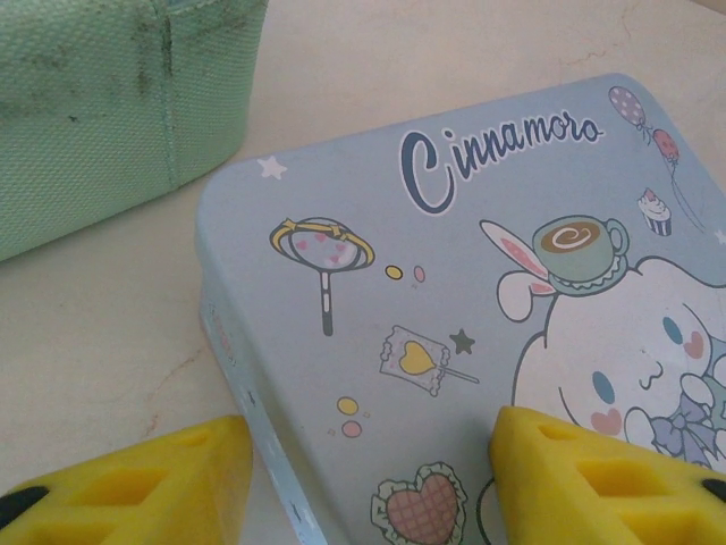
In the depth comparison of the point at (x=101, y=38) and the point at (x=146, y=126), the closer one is the point at (x=101, y=38).
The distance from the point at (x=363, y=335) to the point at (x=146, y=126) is 8.9 cm.
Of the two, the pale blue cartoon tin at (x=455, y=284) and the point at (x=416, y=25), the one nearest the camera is the pale blue cartoon tin at (x=455, y=284).
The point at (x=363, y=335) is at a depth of 9.2 cm.
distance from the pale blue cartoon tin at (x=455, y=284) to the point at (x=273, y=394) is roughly 4.9 cm
